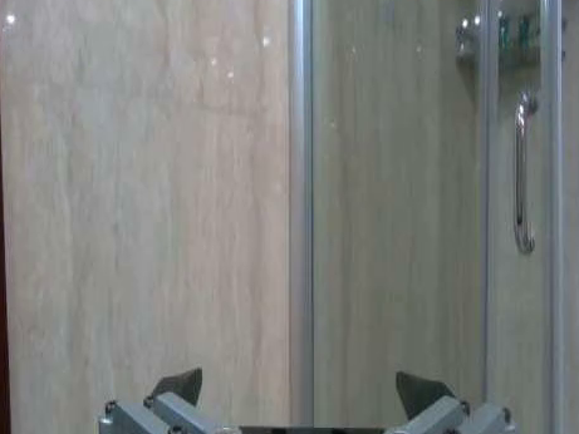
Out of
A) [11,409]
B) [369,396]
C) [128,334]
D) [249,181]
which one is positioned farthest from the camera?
[249,181]

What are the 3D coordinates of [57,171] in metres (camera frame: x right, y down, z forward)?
(-0.336, -0.050, 0.581)

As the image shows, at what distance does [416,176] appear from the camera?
662 millimetres

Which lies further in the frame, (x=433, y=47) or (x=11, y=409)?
(x=433, y=47)

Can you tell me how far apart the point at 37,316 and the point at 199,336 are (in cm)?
25.4

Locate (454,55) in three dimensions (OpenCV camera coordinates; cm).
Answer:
(24.4, -17.9, 62.0)

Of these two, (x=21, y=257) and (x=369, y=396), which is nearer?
(x=21, y=257)

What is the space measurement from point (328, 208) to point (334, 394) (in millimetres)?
273

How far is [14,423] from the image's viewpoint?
0.538 m

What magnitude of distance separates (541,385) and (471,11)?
402mm

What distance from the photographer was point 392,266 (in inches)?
27.23

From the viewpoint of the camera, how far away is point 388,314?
69.2 cm

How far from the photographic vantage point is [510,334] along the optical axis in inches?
21.92

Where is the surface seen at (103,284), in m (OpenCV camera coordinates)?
(-0.286, 0.077, 0.615)

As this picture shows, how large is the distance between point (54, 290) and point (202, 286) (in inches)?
9.24

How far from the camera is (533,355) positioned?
547 millimetres

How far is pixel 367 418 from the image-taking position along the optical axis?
719 millimetres

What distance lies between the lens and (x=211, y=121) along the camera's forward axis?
0.739 m

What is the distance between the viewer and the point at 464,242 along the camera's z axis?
59.8 cm

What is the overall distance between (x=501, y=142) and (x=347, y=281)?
320 mm

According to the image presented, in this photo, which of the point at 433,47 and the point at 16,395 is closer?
the point at 16,395

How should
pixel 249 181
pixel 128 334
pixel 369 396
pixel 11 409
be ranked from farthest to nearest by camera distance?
pixel 249 181 > pixel 369 396 > pixel 128 334 > pixel 11 409

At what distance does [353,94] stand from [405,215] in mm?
205
